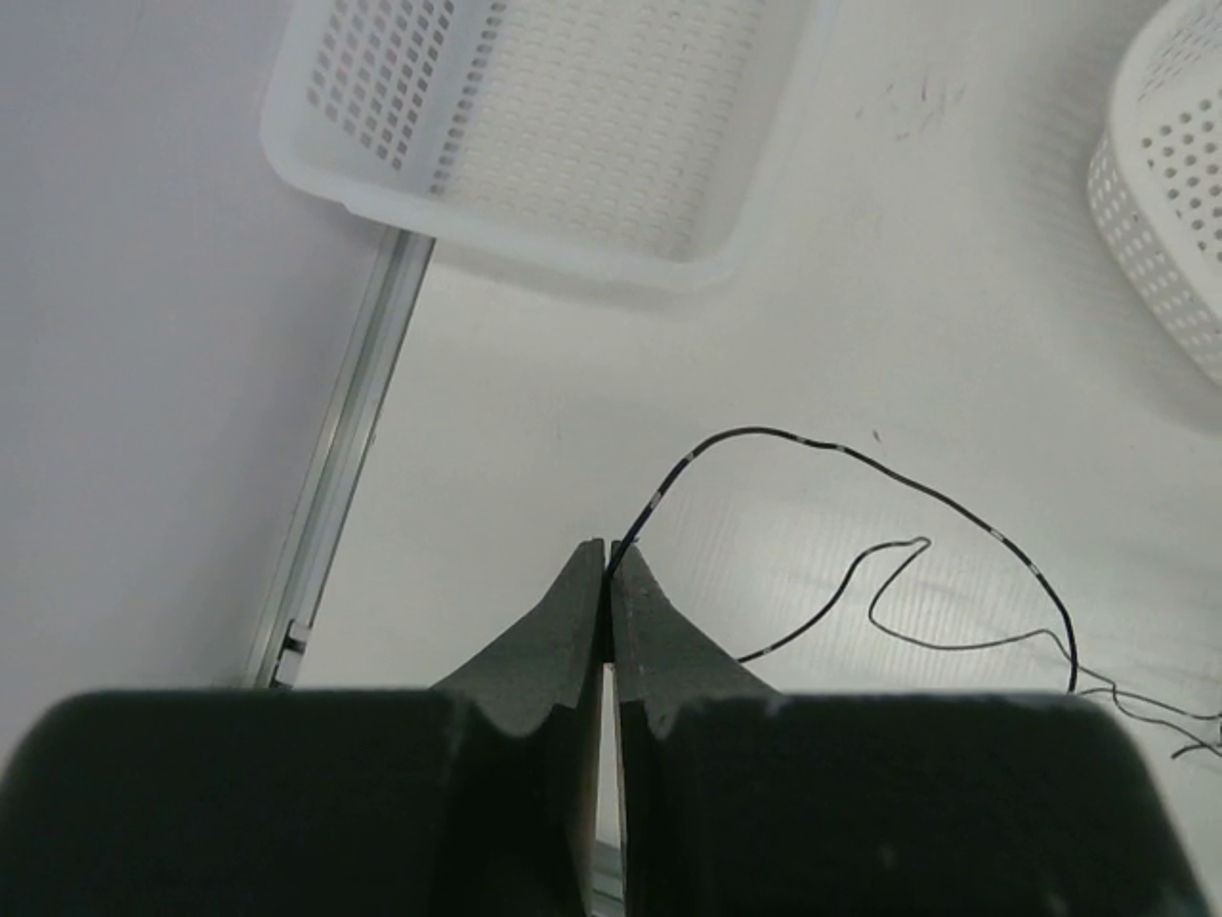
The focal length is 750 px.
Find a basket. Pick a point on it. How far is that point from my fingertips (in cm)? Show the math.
Where the fingertips would meet: at (607, 556), depth ~ 14.9 cm
Basket: at (592, 138), depth ~ 46.3 cm
Ahead = object depth - fingertip depth = 46.3 - 14.9 = 31.4 cm
Right of the fingertips ~ -1.2 cm
Down from the fingertips ~ -22.3 cm
Total distance = sqrt(ahead**2 + right**2 + down**2) = sqrt(31.4**2 + (-1.2)**2 + (-22.3)**2) = 38.5 cm
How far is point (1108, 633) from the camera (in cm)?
40.2
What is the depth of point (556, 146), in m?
0.47
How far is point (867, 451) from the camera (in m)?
0.43
